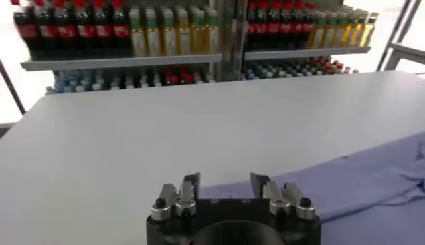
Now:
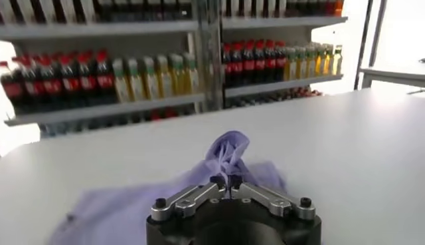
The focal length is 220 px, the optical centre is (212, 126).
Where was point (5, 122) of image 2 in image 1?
[21, 64]
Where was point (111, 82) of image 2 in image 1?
[128, 32]
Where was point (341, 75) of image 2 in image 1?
[368, 48]
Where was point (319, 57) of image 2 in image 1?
[350, 25]
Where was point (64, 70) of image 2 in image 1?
[78, 14]
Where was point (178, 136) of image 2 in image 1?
[201, 103]
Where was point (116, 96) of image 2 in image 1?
[132, 49]
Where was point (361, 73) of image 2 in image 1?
[391, 49]
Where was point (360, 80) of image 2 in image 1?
[387, 56]
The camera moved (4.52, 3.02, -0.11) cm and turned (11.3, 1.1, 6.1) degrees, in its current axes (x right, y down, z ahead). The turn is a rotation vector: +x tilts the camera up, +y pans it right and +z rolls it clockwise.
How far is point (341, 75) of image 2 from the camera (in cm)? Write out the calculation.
Match in image 1: (368, 48)
Lens distortion: small
Without the rotation = (368, 48) rotated by (-11.3, -1.1, -6.1) degrees = (347, 80)
Parallax in x = 347 - 341 = 6 px, too small to triangulate
Depth by eye: about 145.4 cm
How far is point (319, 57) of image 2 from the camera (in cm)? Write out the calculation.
Match in image 1: (350, 25)
Lens distortion: small
Without the rotation = (350, 25) rotated by (-11.3, -1.1, -6.1) degrees = (326, 62)
Parallax in x = 326 - 319 = 7 px, too small to triangulate
Depth by eye: about 137.0 cm
